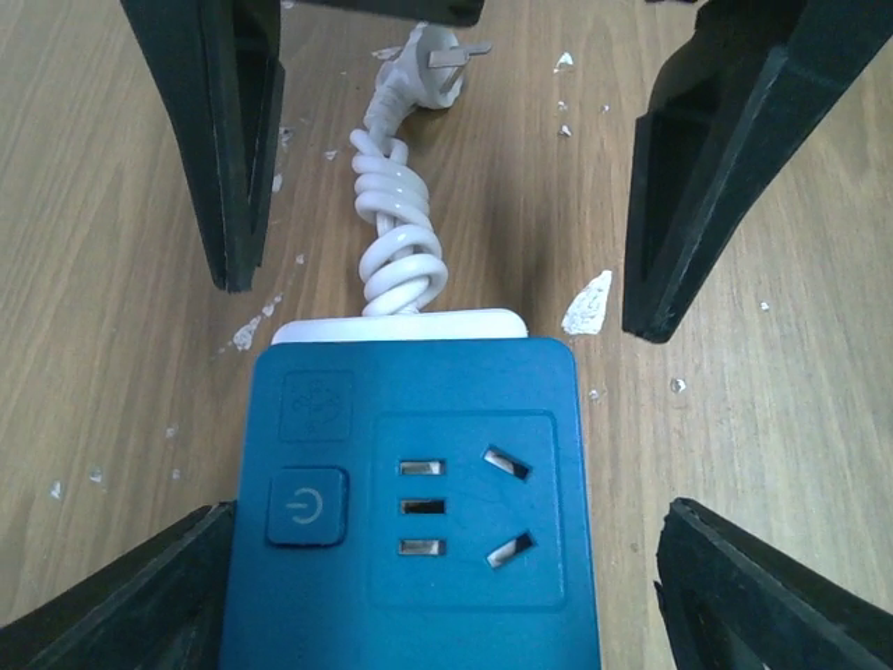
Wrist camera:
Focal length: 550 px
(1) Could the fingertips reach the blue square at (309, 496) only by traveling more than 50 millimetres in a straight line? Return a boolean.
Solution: false
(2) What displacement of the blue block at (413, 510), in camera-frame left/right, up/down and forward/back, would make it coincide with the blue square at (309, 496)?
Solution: left: 17 millimetres / up: 2 millimetres / forward: 0 millimetres
